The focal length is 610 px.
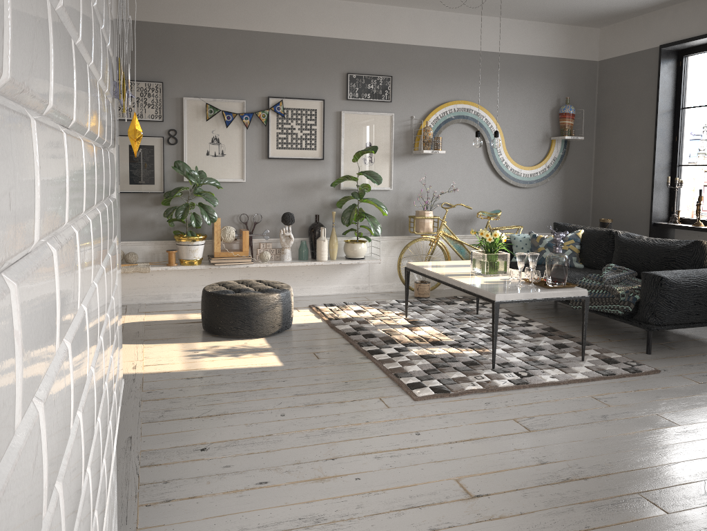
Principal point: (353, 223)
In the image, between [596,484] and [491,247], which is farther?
[491,247]

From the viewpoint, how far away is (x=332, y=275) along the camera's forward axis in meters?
6.39

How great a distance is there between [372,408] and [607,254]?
328cm

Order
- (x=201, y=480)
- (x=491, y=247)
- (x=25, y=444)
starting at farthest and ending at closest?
(x=491, y=247), (x=201, y=480), (x=25, y=444)

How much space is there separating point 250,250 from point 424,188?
1988 mm

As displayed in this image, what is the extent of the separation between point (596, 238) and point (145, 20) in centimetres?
462

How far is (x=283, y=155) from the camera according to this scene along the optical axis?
6099 mm

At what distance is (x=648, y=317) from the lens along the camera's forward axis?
439 cm

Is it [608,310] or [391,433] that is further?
[608,310]

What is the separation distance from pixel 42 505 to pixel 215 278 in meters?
5.62

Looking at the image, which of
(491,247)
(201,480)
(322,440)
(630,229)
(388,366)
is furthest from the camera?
(630,229)

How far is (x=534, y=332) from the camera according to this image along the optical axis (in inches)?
194

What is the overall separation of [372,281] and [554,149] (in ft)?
8.68

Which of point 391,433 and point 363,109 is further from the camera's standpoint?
point 363,109

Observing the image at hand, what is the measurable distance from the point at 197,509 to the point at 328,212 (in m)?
4.21

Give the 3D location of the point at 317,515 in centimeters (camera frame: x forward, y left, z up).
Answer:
(227, 13, -108)

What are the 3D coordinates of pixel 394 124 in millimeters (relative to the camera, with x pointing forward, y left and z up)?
(6468, -435, 1046)

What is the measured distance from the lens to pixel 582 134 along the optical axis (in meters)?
6.94

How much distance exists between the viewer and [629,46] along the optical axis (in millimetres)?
6737

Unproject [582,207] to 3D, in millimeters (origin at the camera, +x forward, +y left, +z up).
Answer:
(7310, -2739, 199)

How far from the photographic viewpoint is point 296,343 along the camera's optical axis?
4.54m

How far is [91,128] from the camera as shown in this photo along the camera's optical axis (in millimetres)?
986

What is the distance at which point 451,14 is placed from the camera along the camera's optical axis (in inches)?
258
